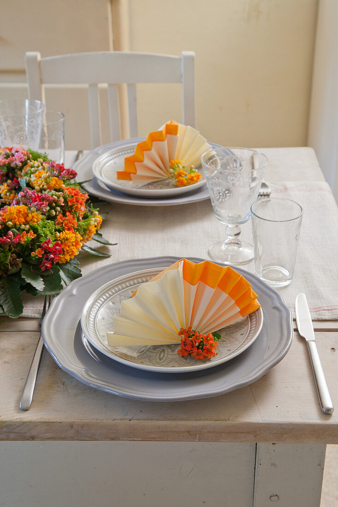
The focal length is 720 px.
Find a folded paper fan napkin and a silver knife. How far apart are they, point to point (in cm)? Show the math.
Folded paper fan napkin: at (182, 304), depth ≈ 79.1 cm
Silver knife: at (313, 351), depth ≈ 80.4 cm
Difference across the image ≈ 15.6 cm
Depth difference = 80.4 − 79.1 = 1.3 cm
Distance = √(difference across the image² + depth difference²) = √(15.6² + 1.3²) = 15.7 cm
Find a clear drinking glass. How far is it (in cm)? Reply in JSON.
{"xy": [233, 196], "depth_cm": 98.0}
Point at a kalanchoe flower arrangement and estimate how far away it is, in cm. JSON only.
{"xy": [198, 344], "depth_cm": 77.0}
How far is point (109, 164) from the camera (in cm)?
126.3
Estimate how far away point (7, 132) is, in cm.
119.0
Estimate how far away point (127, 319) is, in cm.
77.9
